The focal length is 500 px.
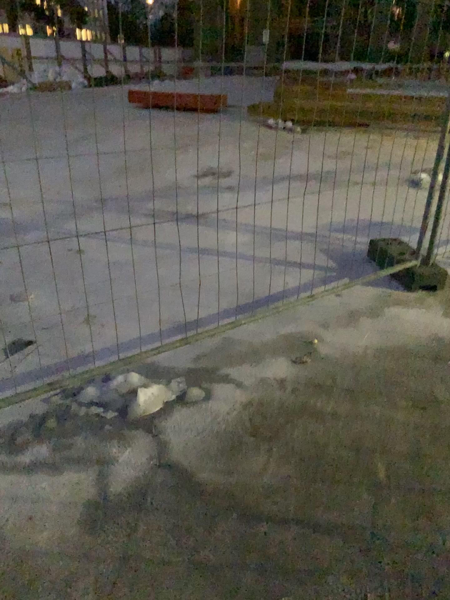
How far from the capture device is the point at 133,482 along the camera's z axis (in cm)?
174

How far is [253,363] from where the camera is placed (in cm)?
240

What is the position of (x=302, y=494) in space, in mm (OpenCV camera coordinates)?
(267, 686, 1698)

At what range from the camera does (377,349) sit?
8.30 ft

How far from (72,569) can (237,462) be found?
64 cm

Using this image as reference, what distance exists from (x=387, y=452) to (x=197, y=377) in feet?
2.87

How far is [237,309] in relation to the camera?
2.86 metres

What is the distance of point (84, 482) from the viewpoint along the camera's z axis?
173 centimetres

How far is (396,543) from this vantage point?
154cm

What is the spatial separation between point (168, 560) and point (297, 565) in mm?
382

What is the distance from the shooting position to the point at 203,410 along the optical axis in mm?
2086

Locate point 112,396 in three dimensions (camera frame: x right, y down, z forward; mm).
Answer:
(-483, 445, 2158)

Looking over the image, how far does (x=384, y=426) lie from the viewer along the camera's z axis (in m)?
2.01

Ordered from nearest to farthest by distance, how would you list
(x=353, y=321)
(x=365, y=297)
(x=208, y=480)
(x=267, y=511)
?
(x=267, y=511)
(x=208, y=480)
(x=353, y=321)
(x=365, y=297)

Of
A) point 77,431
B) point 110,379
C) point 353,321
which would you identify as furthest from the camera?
point 353,321

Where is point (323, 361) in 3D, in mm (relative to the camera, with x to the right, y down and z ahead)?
(484, 329, 2426)

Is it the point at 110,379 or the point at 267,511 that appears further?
the point at 110,379

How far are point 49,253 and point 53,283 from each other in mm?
174

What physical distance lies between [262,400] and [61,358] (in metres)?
0.98

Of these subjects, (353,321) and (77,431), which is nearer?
(77,431)

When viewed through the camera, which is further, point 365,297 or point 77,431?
point 365,297

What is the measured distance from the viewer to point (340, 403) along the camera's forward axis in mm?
2141

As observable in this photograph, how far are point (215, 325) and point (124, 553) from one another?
1.39 metres
